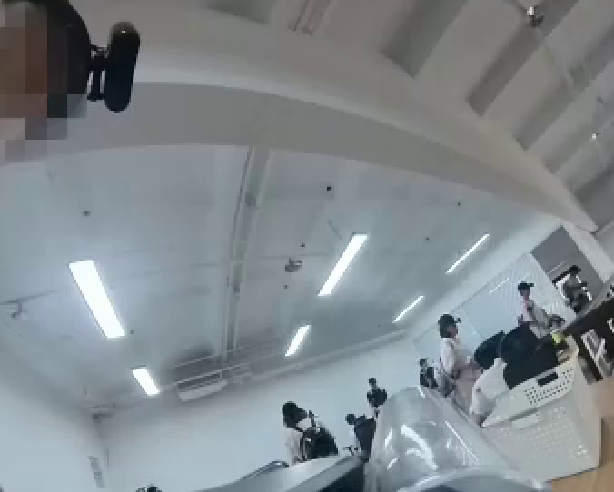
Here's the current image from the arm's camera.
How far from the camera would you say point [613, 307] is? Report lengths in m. 0.759 metres
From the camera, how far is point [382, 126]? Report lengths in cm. 122.1 centimetres
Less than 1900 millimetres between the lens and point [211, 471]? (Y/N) N
